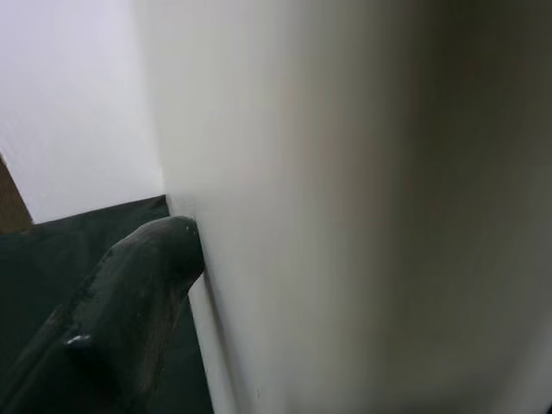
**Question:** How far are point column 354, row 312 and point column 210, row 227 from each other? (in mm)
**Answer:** 44 mm

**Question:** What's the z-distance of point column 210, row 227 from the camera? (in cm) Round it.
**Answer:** 8 cm

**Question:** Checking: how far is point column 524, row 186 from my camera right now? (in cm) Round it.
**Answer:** 4 cm

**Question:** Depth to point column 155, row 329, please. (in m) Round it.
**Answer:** 0.07 m

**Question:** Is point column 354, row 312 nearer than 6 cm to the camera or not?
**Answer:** yes

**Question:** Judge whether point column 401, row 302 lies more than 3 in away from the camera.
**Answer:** no

